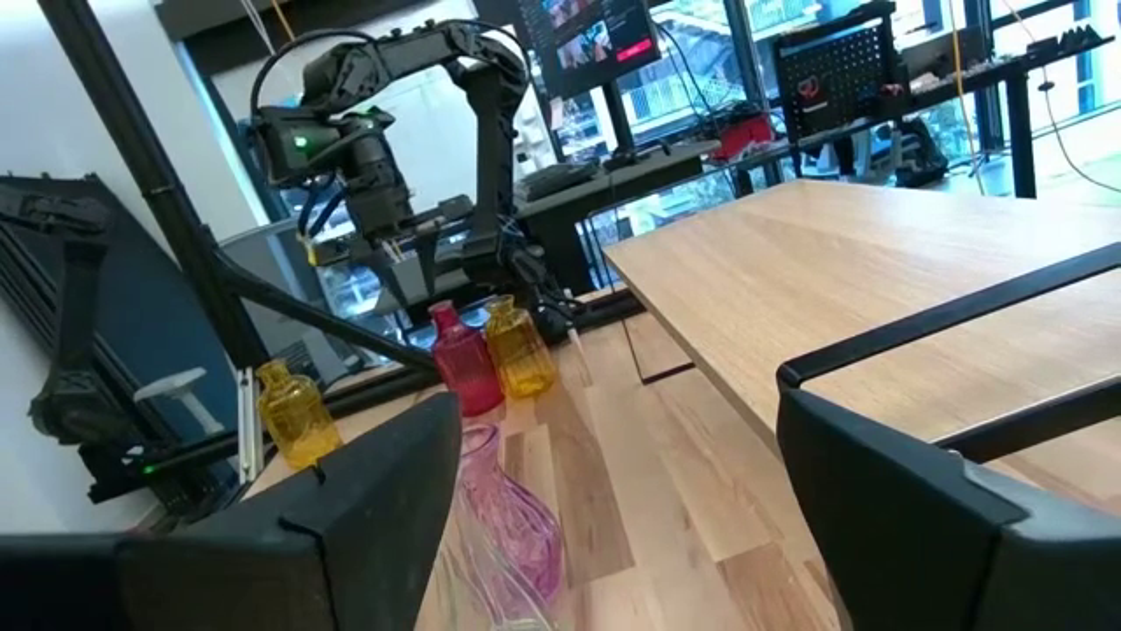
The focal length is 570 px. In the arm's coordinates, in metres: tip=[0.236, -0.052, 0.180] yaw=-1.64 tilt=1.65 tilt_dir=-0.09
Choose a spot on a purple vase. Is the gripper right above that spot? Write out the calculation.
Purple vase: pixel (515, 517)
Spot straight below the gripper: (690, 616)
Offset right in the image ≈ -0.116 m
Offset up in the image ≈ 0.274 m
Image right, in the arm's axes = (cos(yaw), sin(yaw)) = (cos(-1.64), sin(-1.64)) = (-0.069, -0.998)
Image up, in the arm's axes = (-sin(yaw), cos(yaw)) = (0.998, -0.069)
Move = offset right * image right + offset up * image up = -0.116 * (-0.069, -0.998) + 0.274 * (0.998, -0.069) = (0.281, 0.097) m
New position = tip + move = (0.236, -0.052) + (0.281, 0.097) = (0.517, 0.045) m
Length of the move = sqrt(0.281^2 + 0.097^2) = 0.297 m
Lined up (within 0.02 m)? 0.297 >= 0.02, so no
